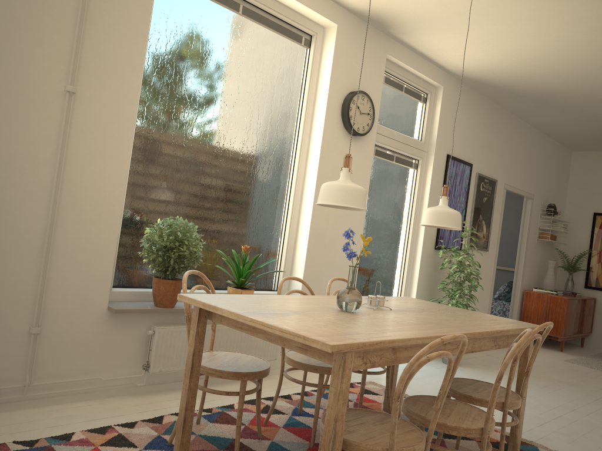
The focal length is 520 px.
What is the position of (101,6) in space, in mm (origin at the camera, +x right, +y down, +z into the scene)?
(-1066, -1152, 2792)

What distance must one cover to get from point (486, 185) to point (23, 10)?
5.04 m

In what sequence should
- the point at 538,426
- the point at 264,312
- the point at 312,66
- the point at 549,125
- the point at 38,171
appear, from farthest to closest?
the point at 549,125
the point at 312,66
the point at 538,426
the point at 38,171
the point at 264,312

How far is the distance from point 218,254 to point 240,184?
0.53m

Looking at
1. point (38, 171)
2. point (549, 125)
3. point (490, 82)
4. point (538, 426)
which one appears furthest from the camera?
point (549, 125)

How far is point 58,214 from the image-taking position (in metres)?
2.72

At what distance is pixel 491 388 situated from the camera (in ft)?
8.92

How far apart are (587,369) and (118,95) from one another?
569cm

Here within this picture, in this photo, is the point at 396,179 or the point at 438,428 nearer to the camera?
the point at 438,428

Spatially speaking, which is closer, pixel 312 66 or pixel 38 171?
pixel 38 171

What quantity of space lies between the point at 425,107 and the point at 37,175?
3.82 m

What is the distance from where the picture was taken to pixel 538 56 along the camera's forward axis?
14.9 ft

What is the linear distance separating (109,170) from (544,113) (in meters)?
5.31

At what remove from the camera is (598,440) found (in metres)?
3.42

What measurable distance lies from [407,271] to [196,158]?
8.71 feet

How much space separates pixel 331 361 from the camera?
1788 mm

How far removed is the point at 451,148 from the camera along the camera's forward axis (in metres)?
5.48

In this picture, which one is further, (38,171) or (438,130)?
(438,130)

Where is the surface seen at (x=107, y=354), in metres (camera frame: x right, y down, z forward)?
(-1.10, 0.76, 2.98)

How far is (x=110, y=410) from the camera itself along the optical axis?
9.22 feet

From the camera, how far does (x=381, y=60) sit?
14.8ft

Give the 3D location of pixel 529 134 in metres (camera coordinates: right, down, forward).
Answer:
(3.01, -1.15, 6.87)

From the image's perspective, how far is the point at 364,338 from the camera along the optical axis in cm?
180
